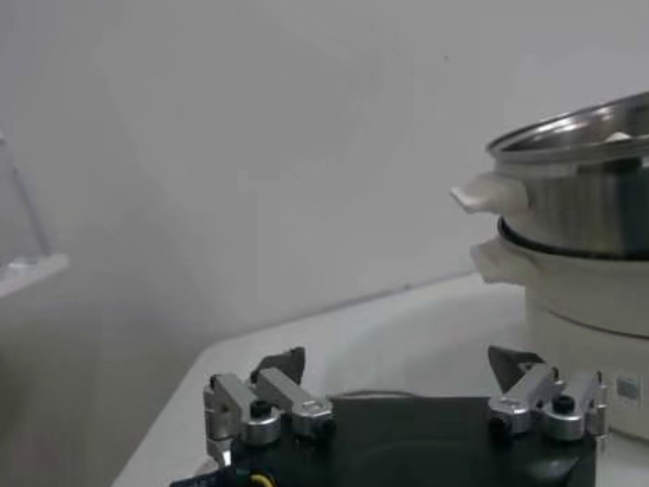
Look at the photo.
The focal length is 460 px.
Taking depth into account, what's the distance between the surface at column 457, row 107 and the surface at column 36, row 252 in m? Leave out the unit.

0.667

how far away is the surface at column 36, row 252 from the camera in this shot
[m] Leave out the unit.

0.737

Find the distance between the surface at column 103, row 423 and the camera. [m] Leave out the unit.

0.825

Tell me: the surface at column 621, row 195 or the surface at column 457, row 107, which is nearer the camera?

surface at column 621, row 195

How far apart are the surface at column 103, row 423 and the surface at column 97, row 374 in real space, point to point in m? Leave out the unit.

0.096

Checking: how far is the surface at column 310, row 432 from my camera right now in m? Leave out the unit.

0.153

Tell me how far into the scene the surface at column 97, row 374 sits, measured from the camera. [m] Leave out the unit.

0.799

